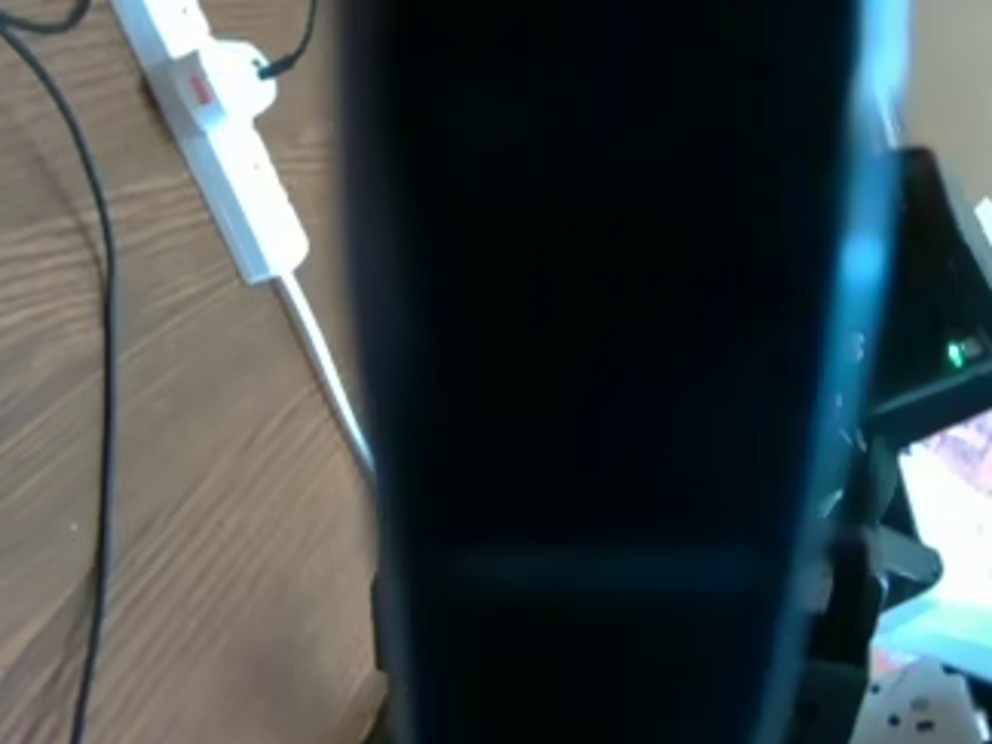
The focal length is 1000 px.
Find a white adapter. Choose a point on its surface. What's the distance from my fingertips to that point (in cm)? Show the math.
Where the fingertips would meet: pixel (564, 645), depth ≈ 9.5 cm
White adapter: pixel (200, 71), depth ≈ 60.3 cm
Forward = object depth - fingertip depth = 60.3 - 9.5 = 50.8 cm
Right of the fingertips ≈ -22.6 cm
Down from the fingertips ≈ -16.8 cm
Total distance = √(forward² + right² + down²) = √(50.8² + (-22.6)² + (-16.8)²) = 58.1 cm
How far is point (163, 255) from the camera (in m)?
0.588
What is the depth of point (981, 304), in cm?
22.9
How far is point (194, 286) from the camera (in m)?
0.605
